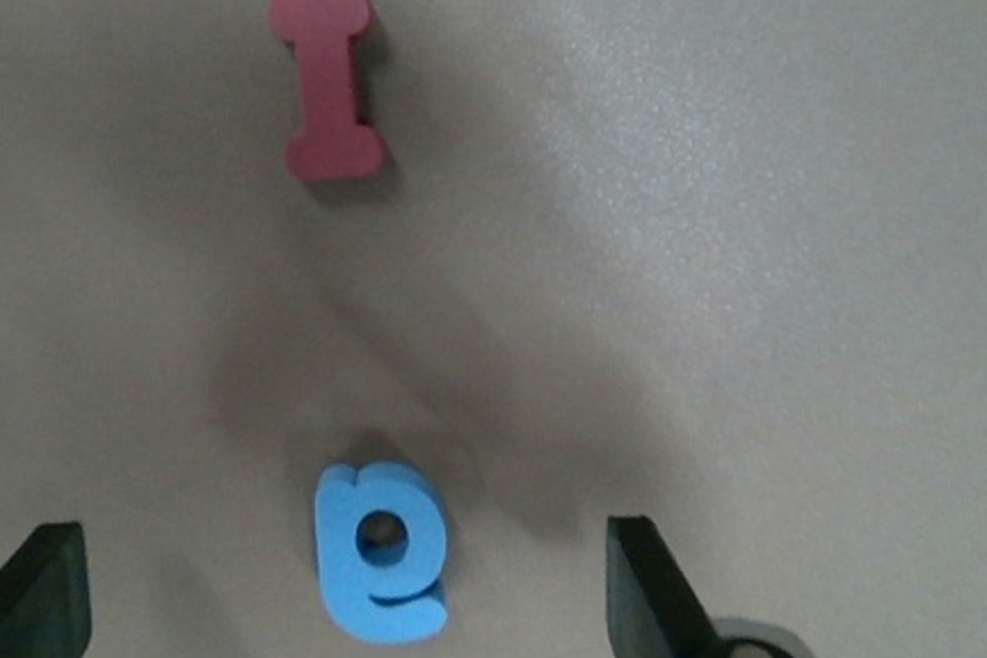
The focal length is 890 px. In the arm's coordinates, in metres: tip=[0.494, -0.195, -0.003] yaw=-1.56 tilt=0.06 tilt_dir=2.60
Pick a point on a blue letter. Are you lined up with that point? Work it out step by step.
Blue letter: pixel (380, 588)
Spot straight below the gripper: (349, 537)
Error right in the image ≈ 0.006 m
Error up in the image ≈ -0.007 m
Image right, in the arm's axes = (cos(yaw), sin(yaw)) = (cos(-1.56), sin(-1.56)) = (0.011, -1.000)
Image up, in the arm's axes = (-sin(yaw), cos(yaw)) = (1.000, 0.011)
Move = error right * image right + error up * image up = 0.006 * (0.011, -1.000) + (-0.007) * (1.000, 0.011) = (-0.007, -0.006) m
Goal = tip + move = (0.494, -0.195) + (-0.007, -0.006) = (0.487, -0.201) m
Length of the move = sqrt((-0.007)^2 + (-0.006)^2) = 0.009 m
Lined up (within 0.02 m)? 0.009 < 0.02, so yes
